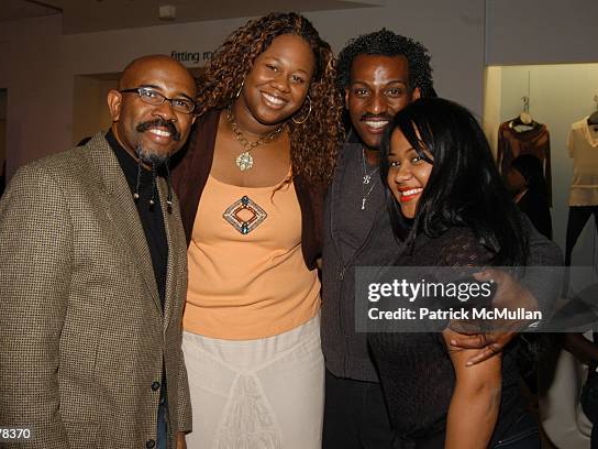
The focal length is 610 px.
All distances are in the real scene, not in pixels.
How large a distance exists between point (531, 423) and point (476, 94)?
15.6ft

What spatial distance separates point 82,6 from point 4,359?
6.74 meters

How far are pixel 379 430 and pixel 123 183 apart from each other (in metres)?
1.15

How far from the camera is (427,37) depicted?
606 centimetres

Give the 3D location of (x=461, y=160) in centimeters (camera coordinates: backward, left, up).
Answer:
(-155, -41, 16)

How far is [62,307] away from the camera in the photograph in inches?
55.9

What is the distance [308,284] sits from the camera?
2.18 metres

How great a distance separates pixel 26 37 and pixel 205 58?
10.5 ft

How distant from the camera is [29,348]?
1.38 meters

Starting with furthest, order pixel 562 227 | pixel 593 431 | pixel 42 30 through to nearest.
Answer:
pixel 42 30, pixel 562 227, pixel 593 431

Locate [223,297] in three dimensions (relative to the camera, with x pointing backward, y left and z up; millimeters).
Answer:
(-2006, 247, -239)

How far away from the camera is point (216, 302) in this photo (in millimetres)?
2004

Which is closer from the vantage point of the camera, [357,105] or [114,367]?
[114,367]

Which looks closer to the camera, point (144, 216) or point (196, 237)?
point (144, 216)

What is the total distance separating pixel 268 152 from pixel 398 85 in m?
0.52

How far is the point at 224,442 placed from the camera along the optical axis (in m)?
2.02

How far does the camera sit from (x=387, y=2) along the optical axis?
245 inches

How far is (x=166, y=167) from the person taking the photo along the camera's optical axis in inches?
70.3

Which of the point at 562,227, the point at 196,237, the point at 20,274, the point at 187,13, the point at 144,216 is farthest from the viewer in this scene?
the point at 187,13

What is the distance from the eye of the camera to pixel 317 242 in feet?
7.01

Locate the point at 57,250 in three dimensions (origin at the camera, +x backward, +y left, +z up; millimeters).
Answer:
(-1382, 545, -58)

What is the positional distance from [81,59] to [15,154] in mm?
1755

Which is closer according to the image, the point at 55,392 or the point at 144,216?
the point at 55,392
